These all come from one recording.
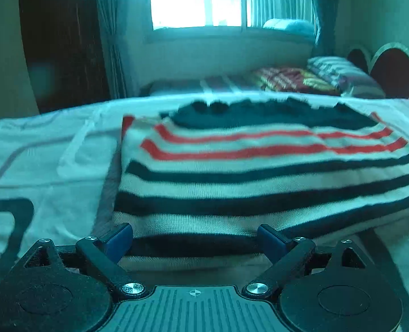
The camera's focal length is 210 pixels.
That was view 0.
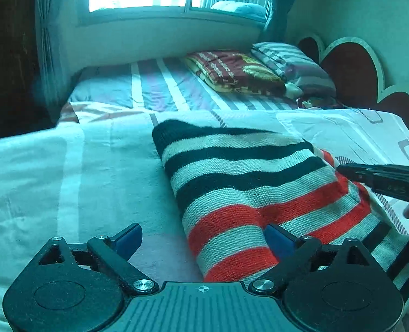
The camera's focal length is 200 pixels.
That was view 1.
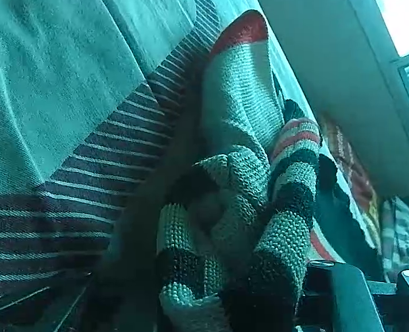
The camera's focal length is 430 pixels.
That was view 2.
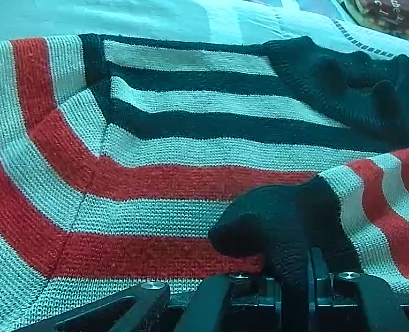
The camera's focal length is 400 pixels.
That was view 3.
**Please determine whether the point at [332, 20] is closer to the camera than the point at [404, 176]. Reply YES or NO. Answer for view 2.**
YES

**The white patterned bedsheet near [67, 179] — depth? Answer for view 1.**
19.5 cm

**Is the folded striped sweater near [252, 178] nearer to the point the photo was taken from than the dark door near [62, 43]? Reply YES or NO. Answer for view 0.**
YES

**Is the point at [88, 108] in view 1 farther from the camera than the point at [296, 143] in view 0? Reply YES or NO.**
YES

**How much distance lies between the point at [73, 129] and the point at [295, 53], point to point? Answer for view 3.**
15.5 cm

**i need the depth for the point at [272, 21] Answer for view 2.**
170.6 cm

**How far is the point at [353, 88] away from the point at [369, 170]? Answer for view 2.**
44.0 cm

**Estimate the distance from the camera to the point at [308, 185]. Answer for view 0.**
17.8 cm

